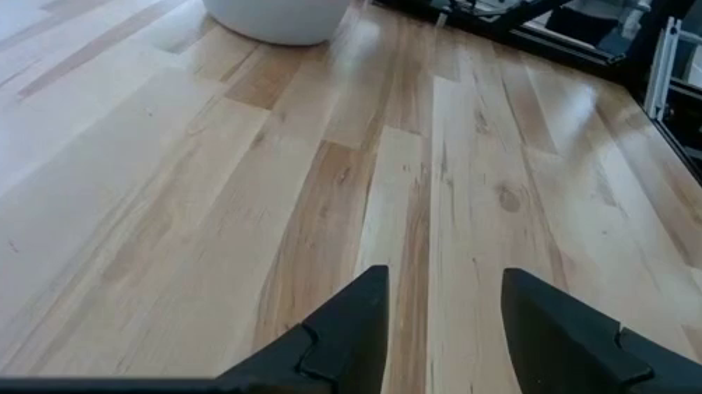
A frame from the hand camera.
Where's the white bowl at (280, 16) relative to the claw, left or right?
Left.
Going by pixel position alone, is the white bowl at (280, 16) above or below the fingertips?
Above.
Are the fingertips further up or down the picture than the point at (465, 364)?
Up.
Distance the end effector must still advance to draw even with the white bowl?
Approx. 36.0 cm.
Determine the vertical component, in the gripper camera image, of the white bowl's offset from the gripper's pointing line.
Up by 9.0 cm.
